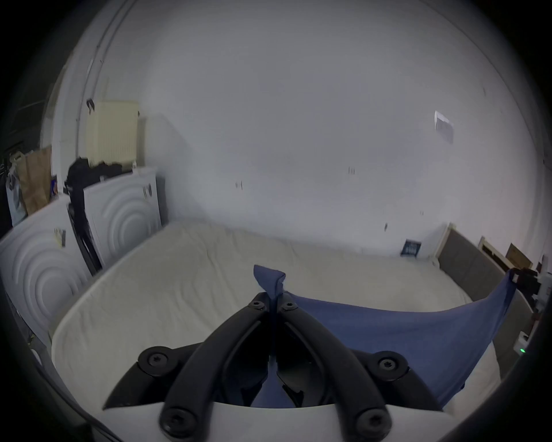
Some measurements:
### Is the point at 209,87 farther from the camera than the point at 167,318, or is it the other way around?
The point at 209,87.

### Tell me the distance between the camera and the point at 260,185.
95.3 cm.

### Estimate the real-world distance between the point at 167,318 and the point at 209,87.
120.3 cm.

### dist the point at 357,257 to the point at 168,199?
138.9 cm.

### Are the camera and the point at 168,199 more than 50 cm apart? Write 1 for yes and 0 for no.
1

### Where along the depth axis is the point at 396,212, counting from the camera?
88.1 cm.

